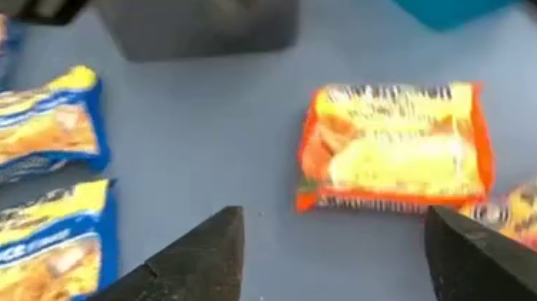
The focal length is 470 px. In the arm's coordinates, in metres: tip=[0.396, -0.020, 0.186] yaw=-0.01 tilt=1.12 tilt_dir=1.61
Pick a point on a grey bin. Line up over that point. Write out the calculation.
Grey bin: pixel (204, 19)
Where the gripper would land: below the picture
Error right in the picture ≈ -0.106 m
Error up in the picture ≈ 0.307 m
Picture right, in the arm's axes = (cos(yaw), sin(yaw)) = (cos(-0.01), sin(-0.01)) = (1.000, -0.010)
Picture up, in the arm's axes = (-sin(yaw), cos(yaw)) = (0.010, 1.000)
Move = error right × picture right + error up × picture up = -0.106 × (1.000, -0.010) + 0.307 × (0.010, 1.000) = (-0.103, 0.308) m
New position = tip + move = (0.396, -0.020) + (-0.103, 0.308) = (0.293, 0.288) m
Distance to move = √((-0.103)² + 0.308²) = 0.325 m
Already lined up (within 0.02 m)? 0.325 ≥ 0.02, so no
